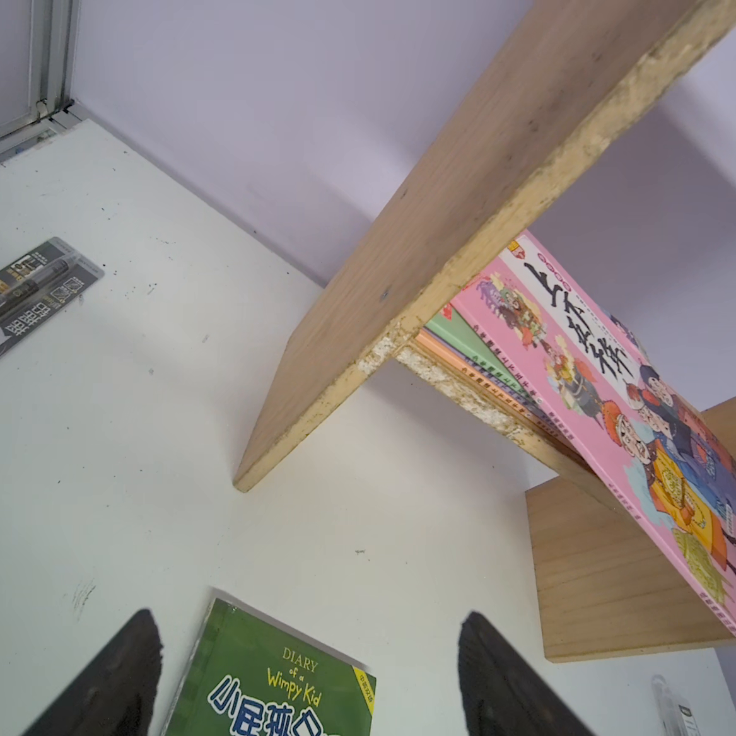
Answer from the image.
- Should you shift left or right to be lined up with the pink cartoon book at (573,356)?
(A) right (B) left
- (A)
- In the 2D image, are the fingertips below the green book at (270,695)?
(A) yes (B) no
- (B)
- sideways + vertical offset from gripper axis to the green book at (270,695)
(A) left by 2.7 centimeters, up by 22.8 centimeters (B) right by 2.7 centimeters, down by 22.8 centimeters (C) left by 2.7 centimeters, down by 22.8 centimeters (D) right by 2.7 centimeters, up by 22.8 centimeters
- (C)
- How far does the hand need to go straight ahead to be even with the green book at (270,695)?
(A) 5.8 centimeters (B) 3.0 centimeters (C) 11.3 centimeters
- (C)
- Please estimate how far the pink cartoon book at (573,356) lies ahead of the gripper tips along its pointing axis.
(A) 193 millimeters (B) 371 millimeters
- (A)
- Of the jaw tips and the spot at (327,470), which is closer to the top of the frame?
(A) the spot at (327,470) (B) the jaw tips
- (A)
